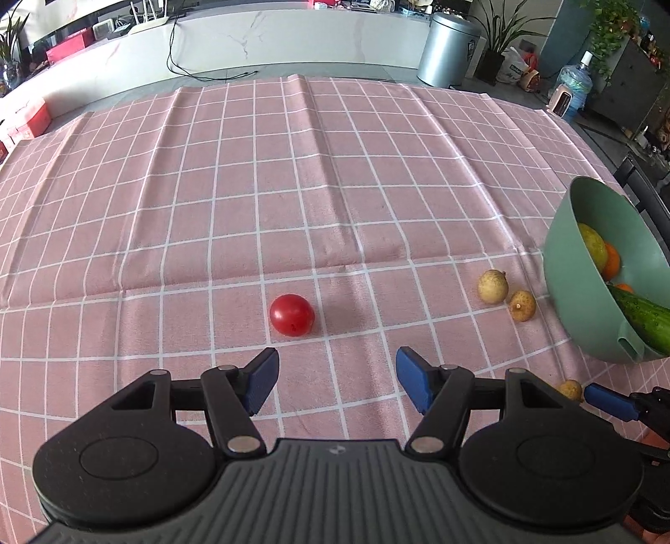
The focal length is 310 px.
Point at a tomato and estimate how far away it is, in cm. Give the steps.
Location: (292, 314)
Endpoints: (269, 315), (314, 315)
Size in pixels = 314 − 269 = 45 px
Real size ≈ 2.9 cm
Distance = focal length × real size / size in pixels = 310 × 2.9 / 45 = 20.0 cm
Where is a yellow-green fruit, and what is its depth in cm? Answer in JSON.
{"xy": [596, 248], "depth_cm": 21.1}
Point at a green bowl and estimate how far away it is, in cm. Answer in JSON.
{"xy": [589, 314], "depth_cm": 18.0}
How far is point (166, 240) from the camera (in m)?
0.231
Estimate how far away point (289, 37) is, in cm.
114.7
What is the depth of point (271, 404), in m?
0.182
